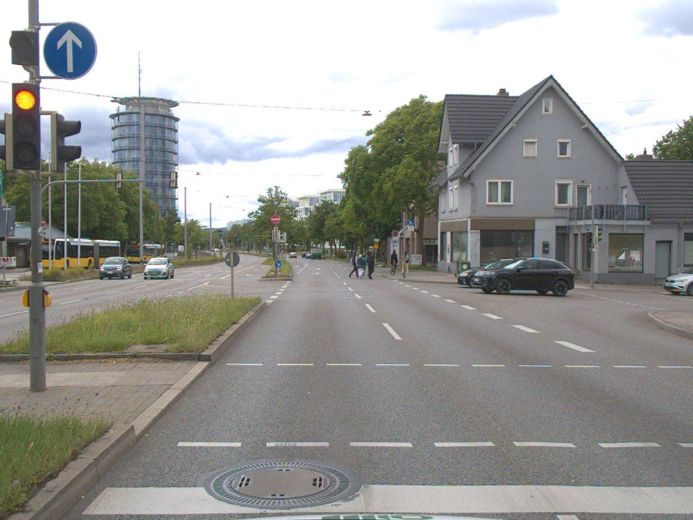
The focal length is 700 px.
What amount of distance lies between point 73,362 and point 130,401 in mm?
2843

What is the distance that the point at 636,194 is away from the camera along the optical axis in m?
42.0

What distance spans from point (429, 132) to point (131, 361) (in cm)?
5278

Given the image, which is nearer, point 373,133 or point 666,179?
point 666,179

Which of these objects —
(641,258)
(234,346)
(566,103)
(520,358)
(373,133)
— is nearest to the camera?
(520,358)

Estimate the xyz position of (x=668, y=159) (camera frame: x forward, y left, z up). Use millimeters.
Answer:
(51332, -23586, 7009)

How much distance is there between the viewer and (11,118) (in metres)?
7.44

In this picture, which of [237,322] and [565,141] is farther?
[565,141]

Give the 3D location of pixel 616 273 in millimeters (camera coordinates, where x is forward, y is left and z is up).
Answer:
(40206, -15475, -724)

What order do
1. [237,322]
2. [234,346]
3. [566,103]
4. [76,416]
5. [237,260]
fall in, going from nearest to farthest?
[76,416]
[234,346]
[237,322]
[237,260]
[566,103]

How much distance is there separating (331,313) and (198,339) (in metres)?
8.23

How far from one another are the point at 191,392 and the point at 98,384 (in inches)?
45.6

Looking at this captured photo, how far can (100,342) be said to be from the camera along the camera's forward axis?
10031 mm

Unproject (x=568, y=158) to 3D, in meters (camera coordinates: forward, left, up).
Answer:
(44.11, -13.97, 6.10)

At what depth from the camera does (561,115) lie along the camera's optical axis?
1732 inches

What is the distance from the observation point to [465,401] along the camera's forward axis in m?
7.55

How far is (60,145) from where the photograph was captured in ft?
24.4

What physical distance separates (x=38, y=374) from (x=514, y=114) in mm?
38829

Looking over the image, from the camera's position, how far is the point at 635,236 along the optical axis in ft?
138

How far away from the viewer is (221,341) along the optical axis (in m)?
11.0

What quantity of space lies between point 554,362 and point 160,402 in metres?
6.01

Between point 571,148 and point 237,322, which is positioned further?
point 571,148

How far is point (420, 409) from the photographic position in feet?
23.4
